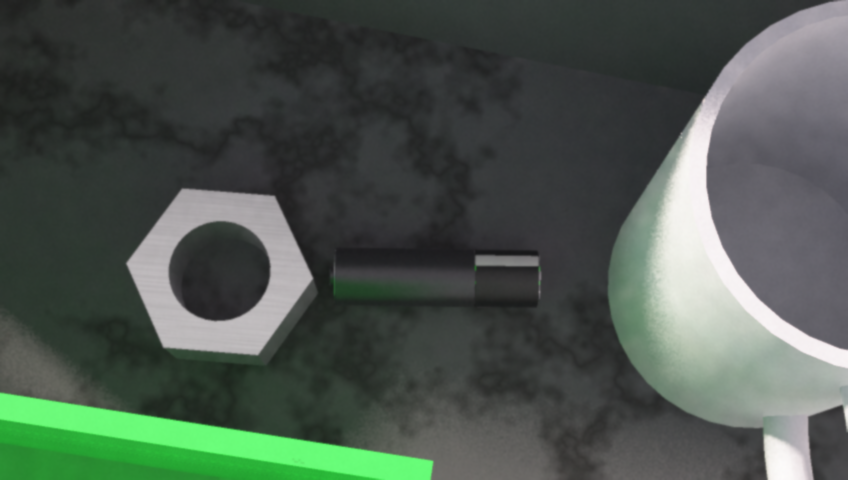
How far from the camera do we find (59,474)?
0.356m

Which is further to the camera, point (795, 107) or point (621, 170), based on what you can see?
point (621, 170)

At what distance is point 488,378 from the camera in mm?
365

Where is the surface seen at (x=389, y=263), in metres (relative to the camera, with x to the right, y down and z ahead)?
(-0.008, 0.006, 0.357)

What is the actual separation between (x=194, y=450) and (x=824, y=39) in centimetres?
14.2

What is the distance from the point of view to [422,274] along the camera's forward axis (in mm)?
356

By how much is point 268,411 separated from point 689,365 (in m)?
0.106

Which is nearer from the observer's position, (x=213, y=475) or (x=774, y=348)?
(x=774, y=348)

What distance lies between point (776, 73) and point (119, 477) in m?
0.181

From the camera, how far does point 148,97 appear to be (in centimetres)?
37.9

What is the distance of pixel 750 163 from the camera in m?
0.373

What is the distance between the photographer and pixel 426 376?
36.5cm

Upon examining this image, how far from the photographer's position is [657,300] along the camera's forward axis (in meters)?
0.311

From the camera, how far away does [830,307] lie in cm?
36.6

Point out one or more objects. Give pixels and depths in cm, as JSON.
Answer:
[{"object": "nut", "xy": [196, 232], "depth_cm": 35.6}]

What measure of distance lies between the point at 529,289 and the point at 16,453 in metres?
0.131

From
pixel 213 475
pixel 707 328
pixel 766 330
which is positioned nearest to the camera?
pixel 766 330

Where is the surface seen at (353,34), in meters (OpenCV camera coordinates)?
(-0.018, -0.054, 0.384)
